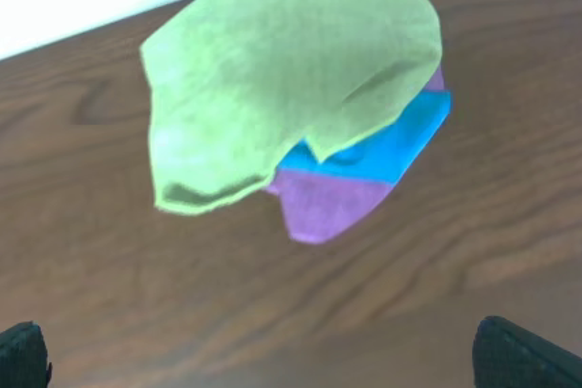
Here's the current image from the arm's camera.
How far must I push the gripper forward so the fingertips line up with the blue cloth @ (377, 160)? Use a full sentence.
Looking down the gripper's axis, the fingertips are behind the blue cloth by 25.0 centimetres.
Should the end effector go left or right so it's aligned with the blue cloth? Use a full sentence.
To line up with the blue cloth, the gripper must shift right.
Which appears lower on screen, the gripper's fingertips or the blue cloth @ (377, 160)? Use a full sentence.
In the frame, the gripper's fingertips appear lower than the blue cloth @ (377, 160).
